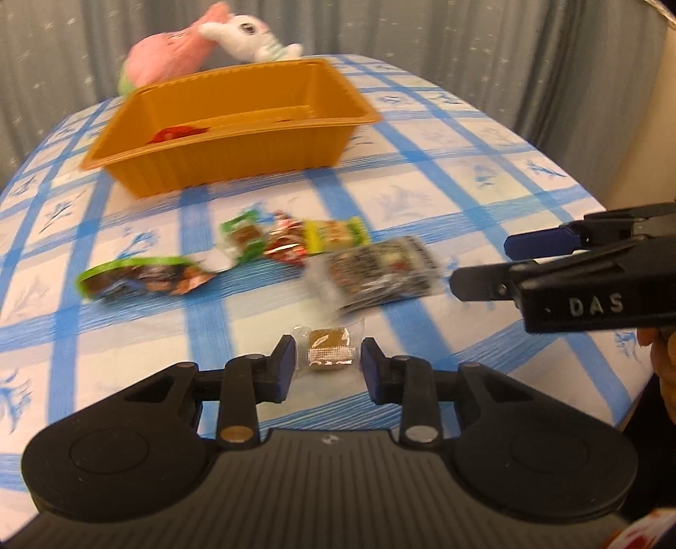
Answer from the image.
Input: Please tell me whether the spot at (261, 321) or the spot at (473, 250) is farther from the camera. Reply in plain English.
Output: Of the pair the spot at (261, 321) and the spot at (473, 250), the one farther out is the spot at (473, 250).
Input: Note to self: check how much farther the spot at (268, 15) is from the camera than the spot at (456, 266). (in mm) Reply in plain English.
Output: Relative to the camera, the spot at (268, 15) is deeper than the spot at (456, 266) by 360 mm.
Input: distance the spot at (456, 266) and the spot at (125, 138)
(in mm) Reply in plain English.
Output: The 3D distance between the spot at (456, 266) and the spot at (125, 138) comes to 348 mm.
